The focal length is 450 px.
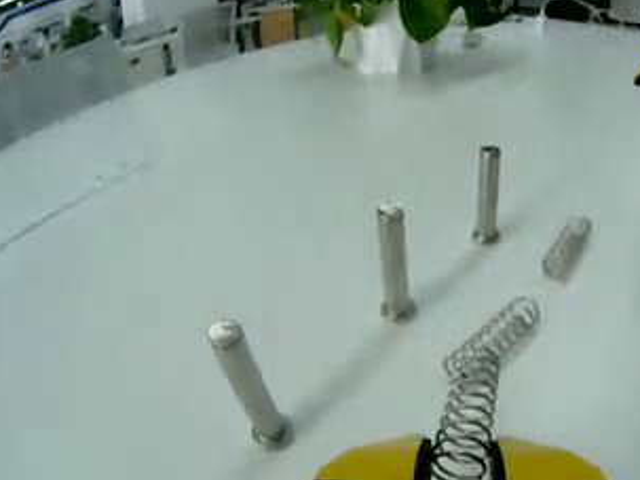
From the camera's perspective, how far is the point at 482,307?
0.688 feet

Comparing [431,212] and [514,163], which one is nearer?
[431,212]

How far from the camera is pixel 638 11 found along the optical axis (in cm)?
425.3

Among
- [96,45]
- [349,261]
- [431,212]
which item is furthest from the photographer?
[96,45]

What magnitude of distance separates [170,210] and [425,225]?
0.213m

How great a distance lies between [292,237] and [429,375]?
0.472ft

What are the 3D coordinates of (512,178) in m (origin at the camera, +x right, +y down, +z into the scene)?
(0.147, -0.049, 0.321)

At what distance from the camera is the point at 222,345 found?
0.140 m

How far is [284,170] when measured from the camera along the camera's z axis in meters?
0.393

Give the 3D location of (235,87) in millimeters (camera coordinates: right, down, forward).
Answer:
(-161, -263, 757)

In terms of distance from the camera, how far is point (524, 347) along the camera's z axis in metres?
0.181

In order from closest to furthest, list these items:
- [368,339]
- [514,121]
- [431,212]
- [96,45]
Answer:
[368,339] < [431,212] < [514,121] < [96,45]

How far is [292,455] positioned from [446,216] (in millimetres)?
189

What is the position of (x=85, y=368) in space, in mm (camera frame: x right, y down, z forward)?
(-136, 68, 219)

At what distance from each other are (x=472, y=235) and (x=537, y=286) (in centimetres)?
6.0

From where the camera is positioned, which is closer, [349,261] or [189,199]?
[349,261]

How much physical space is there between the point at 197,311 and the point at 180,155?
11.03 inches

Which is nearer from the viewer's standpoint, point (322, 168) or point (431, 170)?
point (431, 170)

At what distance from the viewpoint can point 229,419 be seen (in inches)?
7.08

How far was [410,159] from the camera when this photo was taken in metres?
0.375

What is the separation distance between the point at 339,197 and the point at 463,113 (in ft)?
0.756

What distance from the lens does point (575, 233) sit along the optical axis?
0.235 metres

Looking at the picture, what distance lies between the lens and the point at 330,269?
259 millimetres
